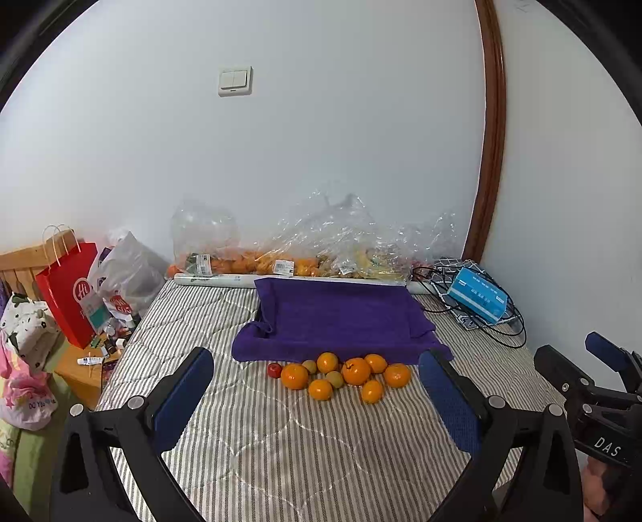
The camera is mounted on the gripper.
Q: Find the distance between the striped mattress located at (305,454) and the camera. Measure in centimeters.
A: 25.5 cm
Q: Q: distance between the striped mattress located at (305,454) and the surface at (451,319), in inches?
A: 17.7 in
